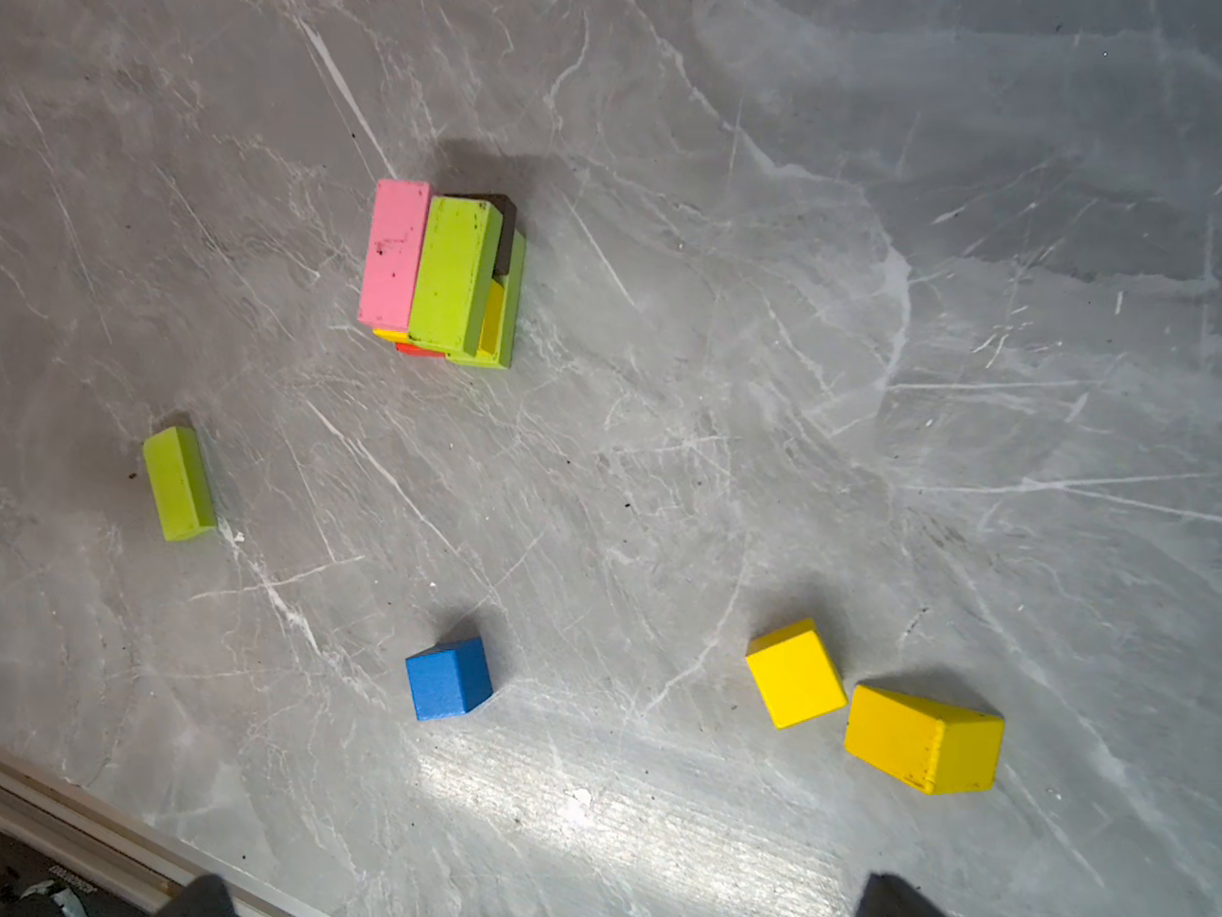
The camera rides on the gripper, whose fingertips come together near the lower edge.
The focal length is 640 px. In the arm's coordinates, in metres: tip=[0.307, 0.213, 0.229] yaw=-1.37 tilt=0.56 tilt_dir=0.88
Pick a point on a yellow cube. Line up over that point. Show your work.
Yellow cube: pixel (926, 741)
Going straight down, the gripper lands at: (708, 644)
Gap right in the image ≈ 0.085 m
Gap up in the image ≈ -0.025 m
Image right, in the arm's axes = (cos(yaw), sin(yaw)) = (cos(-1.37), sin(-1.37)) = (0.199, -0.980)
Image up, in the arm's axes = (-sin(yaw), cos(yaw)) = (0.980, 0.199)
Move = gap right × image right + gap up × image up = 0.085 × (0.199, -0.980) + (-0.025) × (0.980, 0.199) = (-0.008, -0.088) m
New position = tip + move = (0.307, 0.213) + (-0.008, -0.088) = (0.299, 0.125) m
Length of the move = √((-0.008)² + (-0.088)²) = 0.088 m
Lined up before moving (within 0.02 m)? 0.088 ≥ 0.02, so no
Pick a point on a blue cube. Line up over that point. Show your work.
Blue cube: pixel (448, 675)
Going straight down, the gripper lands at: (708, 644)
Gap right in the image ≈ -0.120 m
Gap up in the image ≈ -0.016 m
Image right, in the arm's axes = (cos(yaw), sin(yaw)) = (cos(-1.37), sin(-1.37)) = (0.199, -0.980)
Image up, in the arm's axes = (-sin(yaw), cos(yaw)) = (0.980, 0.199)
Move = gap right × image right + gap up × image up = -0.120 × (0.199, -0.980) + (-0.016) × (0.980, 0.199) = (-0.040, 0.114) m
New position = tip + move = (0.307, 0.213) + (-0.040, 0.114) = (0.267, 0.327) m
Length of the move = √((-0.040)² + 0.114²) = 0.121 m
Lined up before moving (within 0.02 m)? 0.121 ≥ 0.02, so no
